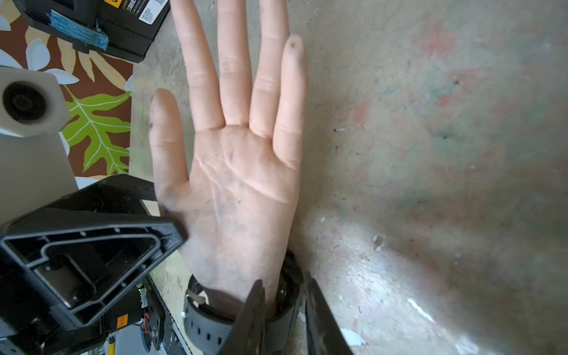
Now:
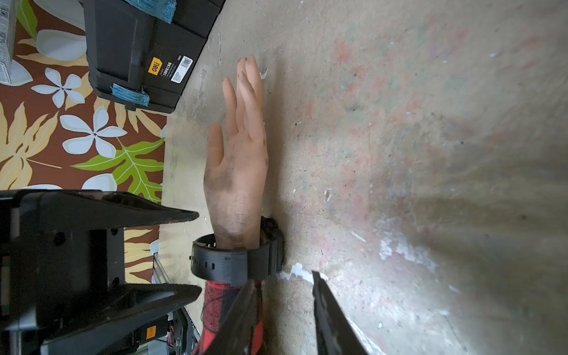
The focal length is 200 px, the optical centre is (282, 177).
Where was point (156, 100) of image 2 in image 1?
[118, 43]
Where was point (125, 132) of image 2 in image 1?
[76, 79]
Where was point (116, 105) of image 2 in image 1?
[60, 41]
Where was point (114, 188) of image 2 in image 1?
[67, 151]
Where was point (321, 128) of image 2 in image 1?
[378, 148]
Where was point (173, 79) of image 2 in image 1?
[142, 17]
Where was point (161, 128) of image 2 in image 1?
[125, 78]
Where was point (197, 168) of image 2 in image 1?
hidden
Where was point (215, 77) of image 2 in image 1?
[205, 27]
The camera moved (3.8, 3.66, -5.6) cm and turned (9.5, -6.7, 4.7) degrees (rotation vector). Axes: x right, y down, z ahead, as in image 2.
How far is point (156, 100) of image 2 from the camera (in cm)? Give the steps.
Same point in image 1: (118, 43)
Lens distortion: small, but non-square pixels can throw off triangulation
Estimated depth ≈ 53.2 cm
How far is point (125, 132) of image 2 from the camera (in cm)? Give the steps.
Same point in image 1: (76, 79)
Lens distortion: small, but non-square pixels can throw off triangulation
Estimated depth ≈ 64.8 cm
